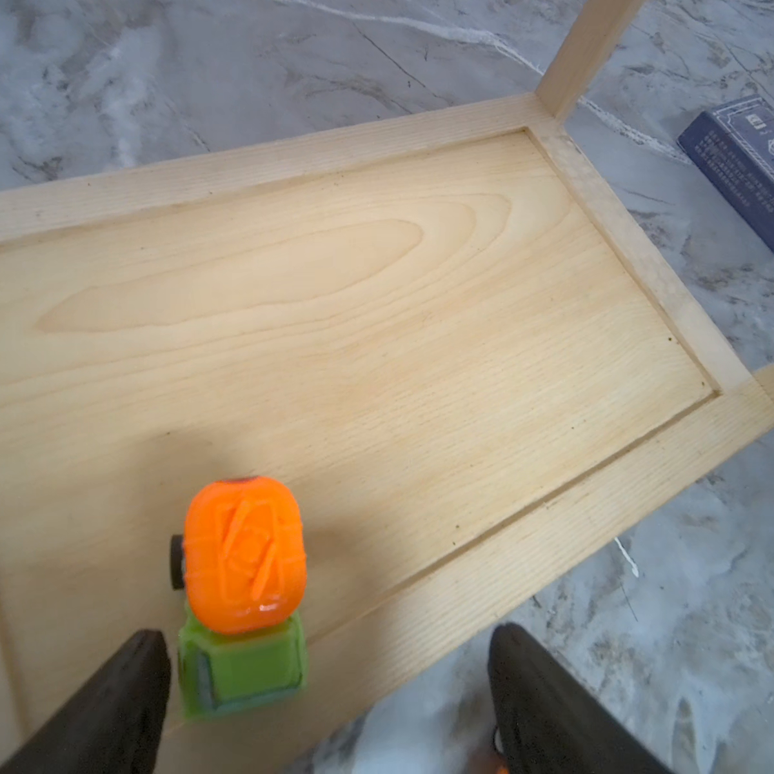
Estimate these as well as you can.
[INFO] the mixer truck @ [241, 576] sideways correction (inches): left: 0.7
